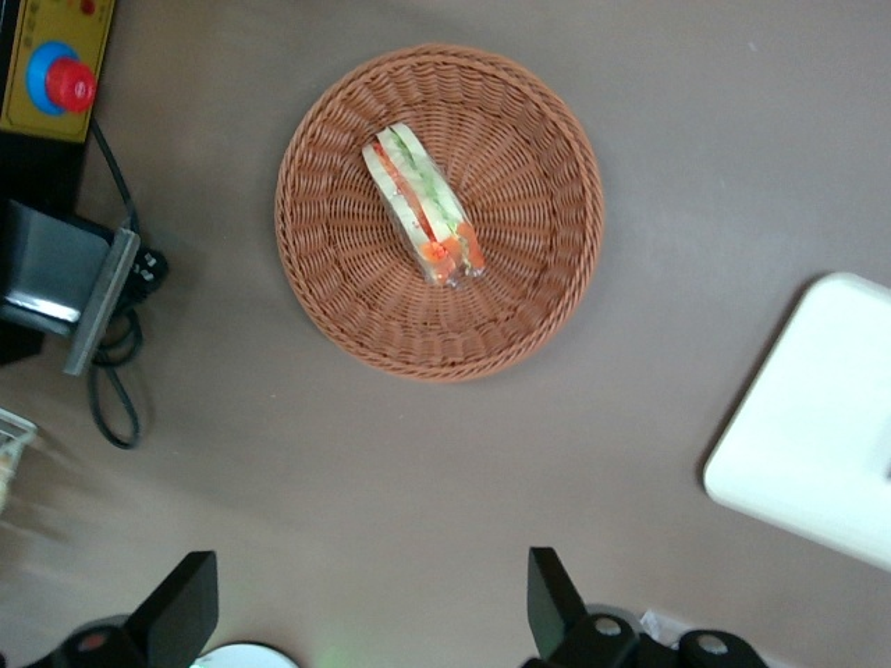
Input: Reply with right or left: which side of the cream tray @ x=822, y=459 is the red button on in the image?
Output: left
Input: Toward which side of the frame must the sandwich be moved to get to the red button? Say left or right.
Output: left
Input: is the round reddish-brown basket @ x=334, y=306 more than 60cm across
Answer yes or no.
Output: No
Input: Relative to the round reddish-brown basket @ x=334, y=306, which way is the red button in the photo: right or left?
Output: left
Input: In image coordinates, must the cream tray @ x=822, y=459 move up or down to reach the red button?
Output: up
